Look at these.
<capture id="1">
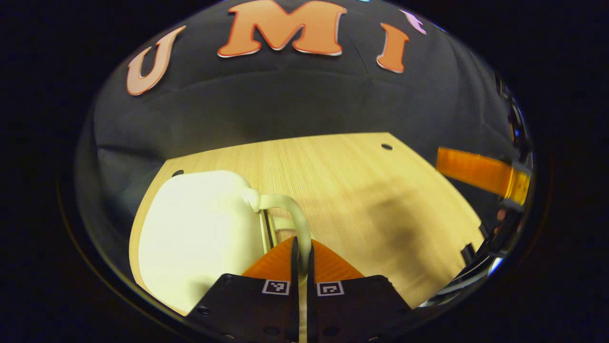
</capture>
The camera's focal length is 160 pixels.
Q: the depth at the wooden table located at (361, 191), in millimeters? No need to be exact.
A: Approx. 438 millimeters
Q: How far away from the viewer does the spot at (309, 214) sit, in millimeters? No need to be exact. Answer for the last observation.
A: Approx. 381 millimeters
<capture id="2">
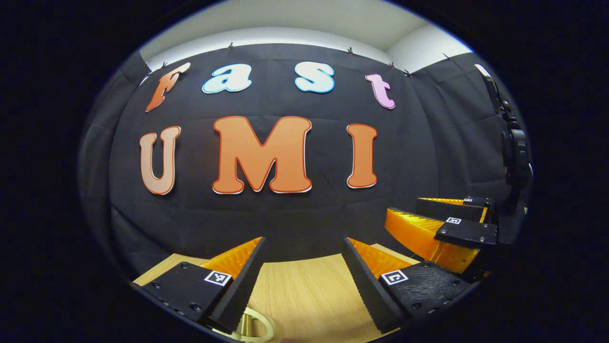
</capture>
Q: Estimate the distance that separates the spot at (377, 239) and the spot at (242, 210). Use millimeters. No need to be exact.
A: Approx. 669 millimeters
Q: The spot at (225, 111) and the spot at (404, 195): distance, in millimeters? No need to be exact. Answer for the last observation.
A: Approx. 971 millimeters
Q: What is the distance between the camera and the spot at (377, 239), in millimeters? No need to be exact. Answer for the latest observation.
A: Approx. 662 millimeters
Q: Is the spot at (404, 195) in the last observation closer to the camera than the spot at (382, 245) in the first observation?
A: No
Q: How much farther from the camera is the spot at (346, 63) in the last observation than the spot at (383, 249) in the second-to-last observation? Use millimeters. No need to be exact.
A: 318 millimeters
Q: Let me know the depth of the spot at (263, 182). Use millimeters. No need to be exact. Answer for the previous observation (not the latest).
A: Approx. 472 millimeters
